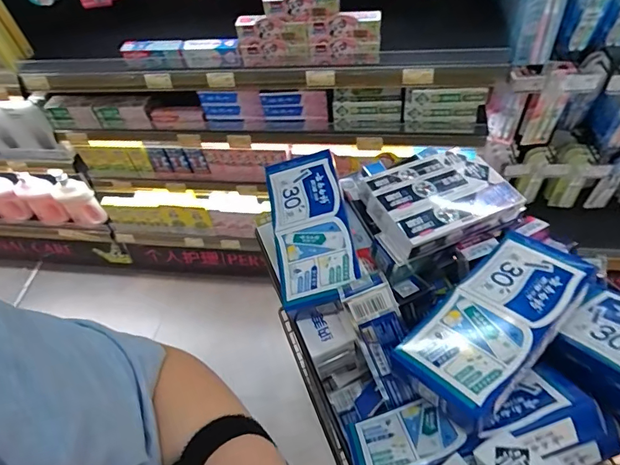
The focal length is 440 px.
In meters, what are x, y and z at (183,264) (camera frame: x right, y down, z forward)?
(-0.519, 0.131, 1.787)

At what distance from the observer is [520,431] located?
1.338 ft

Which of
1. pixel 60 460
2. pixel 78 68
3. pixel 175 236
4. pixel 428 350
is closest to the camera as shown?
pixel 60 460

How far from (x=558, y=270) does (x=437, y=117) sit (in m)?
0.689

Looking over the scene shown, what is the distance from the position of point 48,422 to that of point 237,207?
1.282 meters

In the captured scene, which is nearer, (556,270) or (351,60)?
(556,270)

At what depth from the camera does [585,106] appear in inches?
49.37

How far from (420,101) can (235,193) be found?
2.219 feet

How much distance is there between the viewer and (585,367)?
1.510 ft

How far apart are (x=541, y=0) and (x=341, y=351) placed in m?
0.882

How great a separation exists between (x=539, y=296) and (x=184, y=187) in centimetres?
121.7

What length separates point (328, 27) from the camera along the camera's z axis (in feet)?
3.162

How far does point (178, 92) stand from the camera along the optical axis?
3.752 ft

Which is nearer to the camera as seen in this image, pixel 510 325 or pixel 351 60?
pixel 510 325

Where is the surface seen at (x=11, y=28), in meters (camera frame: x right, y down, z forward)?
(-0.765, -0.523, 1.118)

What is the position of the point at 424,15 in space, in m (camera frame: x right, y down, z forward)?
(0.290, -0.551, 1.105)

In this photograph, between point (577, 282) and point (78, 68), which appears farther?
point (78, 68)

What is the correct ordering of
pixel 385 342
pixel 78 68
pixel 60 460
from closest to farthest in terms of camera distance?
pixel 60 460, pixel 385 342, pixel 78 68

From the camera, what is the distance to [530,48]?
1.013 meters

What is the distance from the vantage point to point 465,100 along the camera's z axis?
3.438ft

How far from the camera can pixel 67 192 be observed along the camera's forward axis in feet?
5.058

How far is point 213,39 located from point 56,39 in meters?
0.491

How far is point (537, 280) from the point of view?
0.483m
